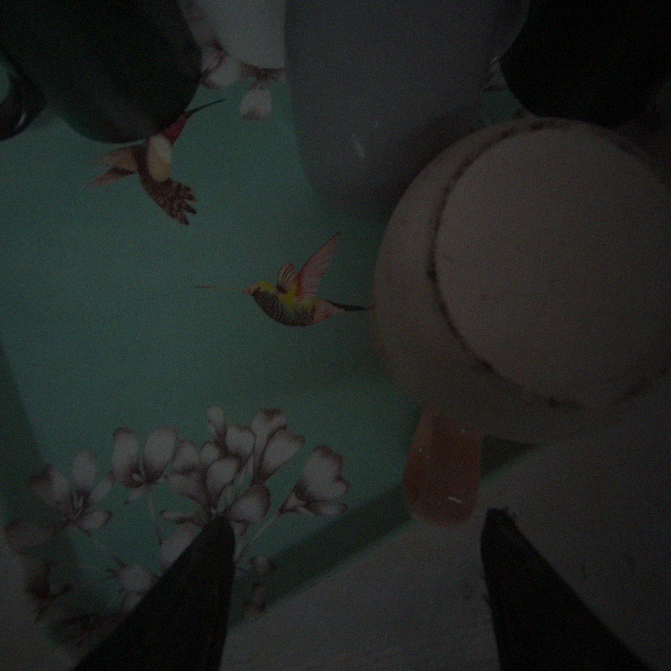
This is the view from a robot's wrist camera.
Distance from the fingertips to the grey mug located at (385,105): 118 millimetres.
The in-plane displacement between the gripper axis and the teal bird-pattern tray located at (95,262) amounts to 129 millimetres left and 25 millimetres up.
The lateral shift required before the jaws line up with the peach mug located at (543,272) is 47 millimetres right.
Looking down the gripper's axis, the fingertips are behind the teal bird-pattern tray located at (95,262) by 122 millimetres.
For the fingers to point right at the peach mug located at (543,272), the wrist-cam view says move up.
